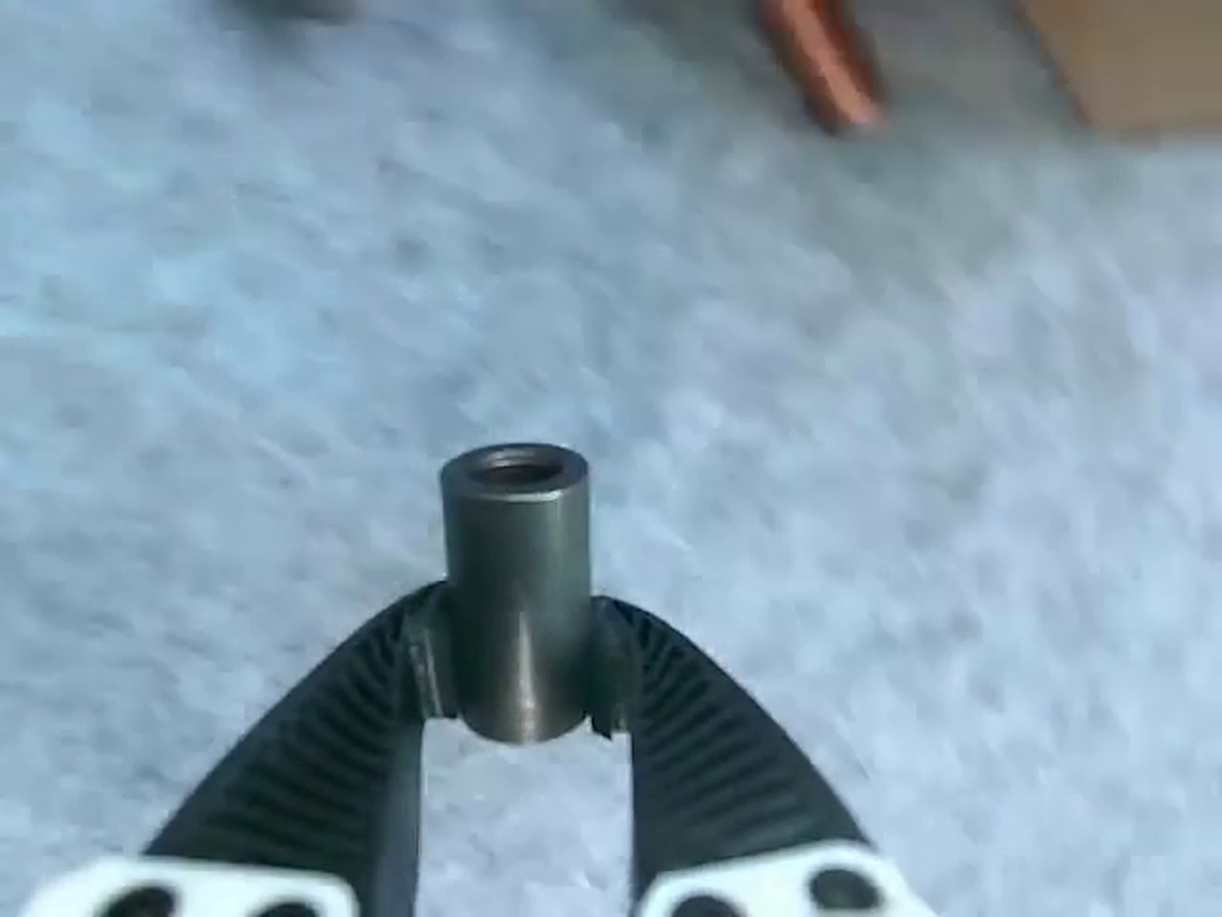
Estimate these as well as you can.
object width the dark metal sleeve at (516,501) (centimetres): 2
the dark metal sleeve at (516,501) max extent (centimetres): 4
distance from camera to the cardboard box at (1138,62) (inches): 4
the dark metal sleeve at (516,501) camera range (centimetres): 10
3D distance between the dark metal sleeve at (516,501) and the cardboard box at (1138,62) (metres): 0.09
